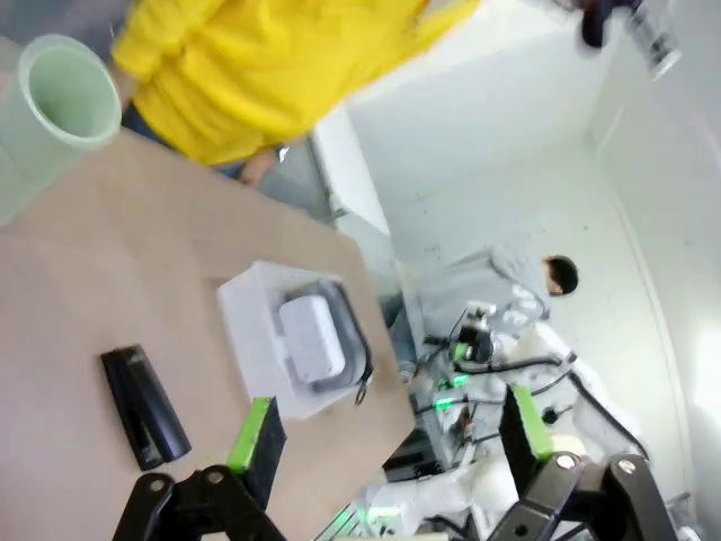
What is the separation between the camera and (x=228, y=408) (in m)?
0.472

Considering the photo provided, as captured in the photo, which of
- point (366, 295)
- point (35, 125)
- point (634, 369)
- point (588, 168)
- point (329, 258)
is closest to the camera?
point (35, 125)

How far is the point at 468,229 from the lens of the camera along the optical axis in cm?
362.7

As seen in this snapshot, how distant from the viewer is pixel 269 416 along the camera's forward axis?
130 mm

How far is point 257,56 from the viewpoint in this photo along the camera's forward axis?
534 millimetres

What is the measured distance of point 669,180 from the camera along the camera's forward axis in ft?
7.627

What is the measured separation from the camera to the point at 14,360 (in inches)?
9.50

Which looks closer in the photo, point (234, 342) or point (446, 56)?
point (234, 342)

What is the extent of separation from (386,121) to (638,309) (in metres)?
2.581

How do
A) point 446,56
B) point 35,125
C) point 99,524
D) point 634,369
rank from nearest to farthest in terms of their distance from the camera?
point 35,125, point 99,524, point 446,56, point 634,369

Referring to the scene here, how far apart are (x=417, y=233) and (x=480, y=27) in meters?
2.086

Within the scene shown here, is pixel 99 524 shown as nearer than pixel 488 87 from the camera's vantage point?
Yes

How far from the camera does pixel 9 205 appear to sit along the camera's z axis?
0.224m

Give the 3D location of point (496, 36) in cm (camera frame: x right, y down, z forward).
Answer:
(82.5, -146.7, 210.5)

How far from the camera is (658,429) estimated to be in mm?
2676

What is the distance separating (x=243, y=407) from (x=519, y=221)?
134.45 inches

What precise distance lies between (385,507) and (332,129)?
4.594ft

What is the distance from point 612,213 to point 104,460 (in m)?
3.836

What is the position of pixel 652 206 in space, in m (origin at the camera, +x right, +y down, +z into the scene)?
(2.317, -0.557, 2.637)

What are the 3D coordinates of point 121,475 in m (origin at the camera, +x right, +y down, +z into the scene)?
(-0.219, 0.181, 0.298)

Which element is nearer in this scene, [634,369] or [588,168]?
[634,369]

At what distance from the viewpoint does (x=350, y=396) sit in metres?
0.804

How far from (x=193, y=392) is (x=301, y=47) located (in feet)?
1.633
